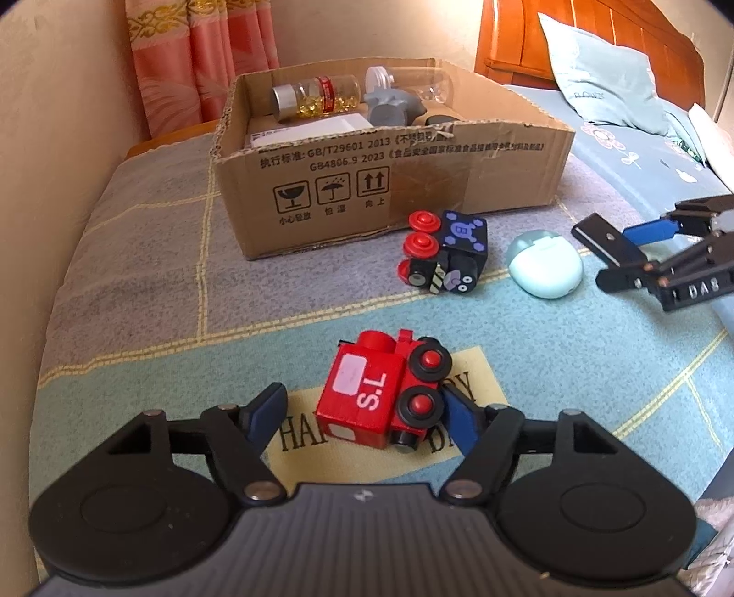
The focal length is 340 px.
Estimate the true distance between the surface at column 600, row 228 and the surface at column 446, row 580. 11.5 inches
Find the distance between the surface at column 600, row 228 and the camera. 9.2 inches
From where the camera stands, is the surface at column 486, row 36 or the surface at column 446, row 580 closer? the surface at column 446, row 580
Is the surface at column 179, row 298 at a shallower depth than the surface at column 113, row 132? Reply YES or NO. YES
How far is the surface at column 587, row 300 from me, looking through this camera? 7.8 inches
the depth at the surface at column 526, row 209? 10.0 inches
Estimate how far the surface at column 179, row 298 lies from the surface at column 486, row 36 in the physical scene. 45.2 inches
